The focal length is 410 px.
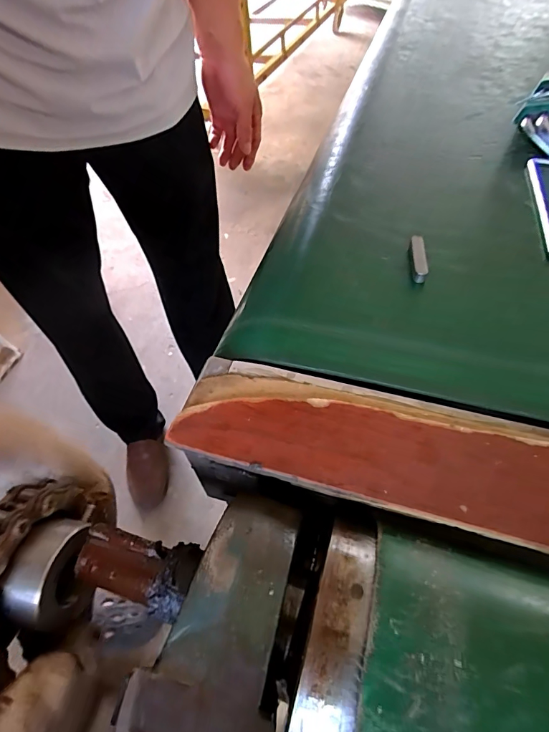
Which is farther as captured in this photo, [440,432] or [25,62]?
[25,62]

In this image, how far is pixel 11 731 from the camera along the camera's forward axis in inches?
4.48

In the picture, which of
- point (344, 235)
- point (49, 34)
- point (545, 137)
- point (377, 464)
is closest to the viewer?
point (377, 464)

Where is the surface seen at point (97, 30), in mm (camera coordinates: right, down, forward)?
(-187, -356, 430)

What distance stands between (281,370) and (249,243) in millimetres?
1531

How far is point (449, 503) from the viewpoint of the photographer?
0.434ft

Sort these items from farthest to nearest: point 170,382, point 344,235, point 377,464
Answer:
point 170,382 → point 344,235 → point 377,464

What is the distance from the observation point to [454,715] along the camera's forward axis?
9.2 cm

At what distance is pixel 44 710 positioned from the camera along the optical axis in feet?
0.400

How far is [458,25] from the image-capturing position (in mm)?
411

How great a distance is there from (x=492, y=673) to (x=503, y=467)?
0.063 metres

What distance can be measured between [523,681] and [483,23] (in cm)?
55.4

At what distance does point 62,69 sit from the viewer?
1.408 feet

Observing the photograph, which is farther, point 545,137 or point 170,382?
point 170,382

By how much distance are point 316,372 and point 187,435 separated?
0.059 m

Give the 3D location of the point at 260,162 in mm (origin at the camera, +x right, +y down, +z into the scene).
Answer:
(-64, -931, 1858)

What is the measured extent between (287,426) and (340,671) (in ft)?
0.246

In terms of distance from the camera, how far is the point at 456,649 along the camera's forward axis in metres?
0.100

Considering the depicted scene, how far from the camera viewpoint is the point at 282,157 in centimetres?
201.0

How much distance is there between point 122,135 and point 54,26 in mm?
124

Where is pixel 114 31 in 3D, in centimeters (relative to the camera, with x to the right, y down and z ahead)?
(-17.4, -36.3, 44.1)

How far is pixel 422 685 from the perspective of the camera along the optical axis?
0.314 feet

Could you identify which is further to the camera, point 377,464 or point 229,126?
point 229,126
